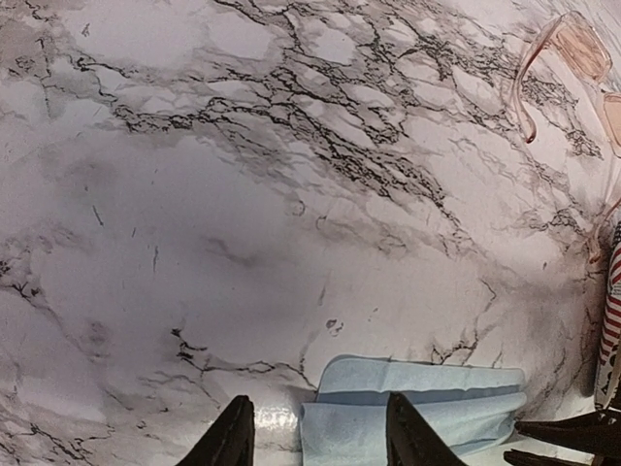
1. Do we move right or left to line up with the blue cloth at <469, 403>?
Right
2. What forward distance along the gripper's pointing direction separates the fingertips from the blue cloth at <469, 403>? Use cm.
3.4 cm
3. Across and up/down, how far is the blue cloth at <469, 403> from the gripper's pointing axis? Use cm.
7.9 cm right and 5.2 cm down
